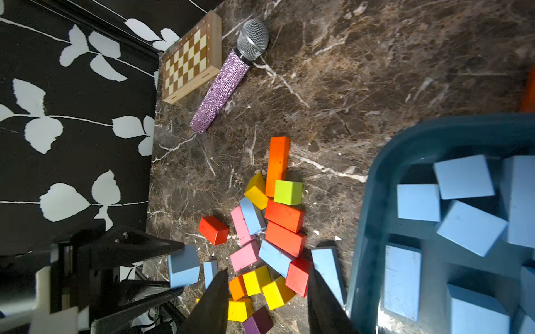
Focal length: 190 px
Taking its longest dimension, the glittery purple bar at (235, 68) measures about 6.9 inches.
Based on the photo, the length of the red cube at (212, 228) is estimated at 2.5 inches.
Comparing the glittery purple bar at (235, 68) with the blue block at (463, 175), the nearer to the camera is the blue block.
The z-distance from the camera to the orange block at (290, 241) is 10.5 inches.
